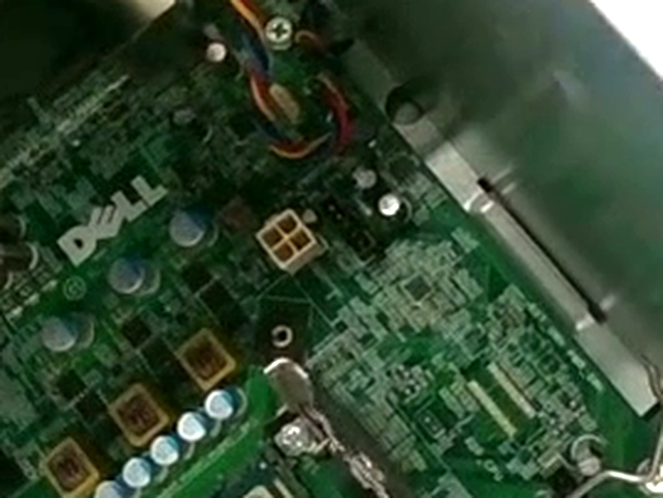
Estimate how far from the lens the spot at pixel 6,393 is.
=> The depth is 23.4 cm.
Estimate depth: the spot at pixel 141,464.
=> Estimated at 21.9 cm.
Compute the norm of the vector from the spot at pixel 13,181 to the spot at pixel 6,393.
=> I get 4.8 cm.
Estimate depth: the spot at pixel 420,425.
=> The depth is 21.9 cm.
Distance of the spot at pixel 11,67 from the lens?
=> Approximately 17.8 cm.
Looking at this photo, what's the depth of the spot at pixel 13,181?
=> I'd say 24.0 cm.
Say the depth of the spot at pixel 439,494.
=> Its depth is about 21.7 cm.
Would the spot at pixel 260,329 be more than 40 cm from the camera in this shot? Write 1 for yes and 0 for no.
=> 0
